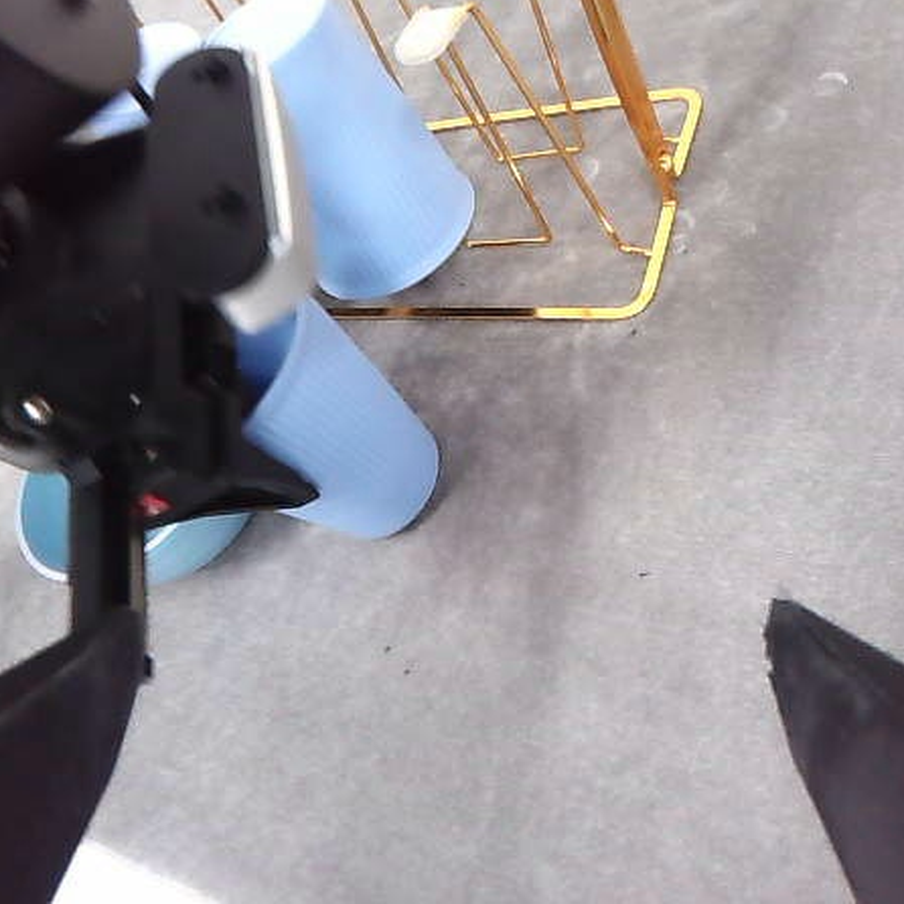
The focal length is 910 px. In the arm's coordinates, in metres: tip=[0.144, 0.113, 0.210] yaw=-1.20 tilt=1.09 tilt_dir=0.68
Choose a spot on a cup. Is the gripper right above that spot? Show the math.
Cup: pixel (343, 436)
Where the gripper would land: (795, 876)
Gap right in the image ≈ -0.102 m
Gap up in the image ≈ 0.128 m
Image right, in the arm's axes = (cos(yaw), sin(yaw)) = (cos(-1.20), sin(-1.20)) = (0.362, -0.932)
Image up, in the arm's axes = (-sin(yaw), cos(yaw)) = (0.932, 0.362)
Move = gap right × image right + gap up × image up = -0.102 × (0.362, -0.932) + 0.128 × (0.932, 0.362) = (0.082, 0.141) m
Goal = tip + move = (0.144, 0.113) + (0.082, 0.141) = (0.226, 0.254) m
Length of the move = √(0.082² + 0.141²) = 0.163 m
Lined up (within 0.02 m)? 0.163 ≥ 0.02, so no
